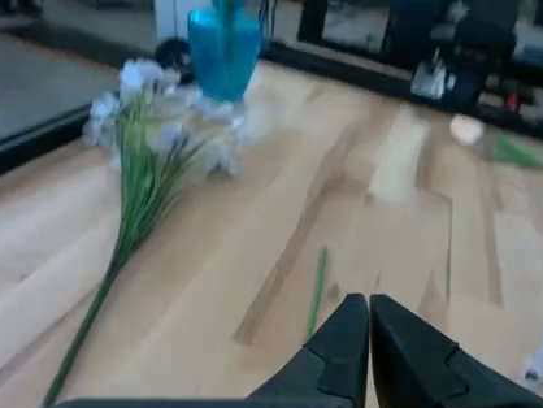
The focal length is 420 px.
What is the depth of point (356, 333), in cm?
8.0
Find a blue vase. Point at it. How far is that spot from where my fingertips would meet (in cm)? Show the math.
Where the fingertips would meet: pixel (370, 311), depth ≈ 11.0 cm
Blue vase: pixel (225, 44), depth ≈ 49.3 cm
Ahead = object depth - fingertip depth = 49.3 - 11.0 = 38.3 cm
Right of the fingertips ≈ -13.5 cm
Down from the fingertips ≈ -24.6 cm
Distance = √(ahead² + right² + down²) = √(38.3² + (-13.5)² + (-24.6)²) = 47.5 cm
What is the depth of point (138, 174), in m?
0.33
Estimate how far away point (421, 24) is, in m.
0.96
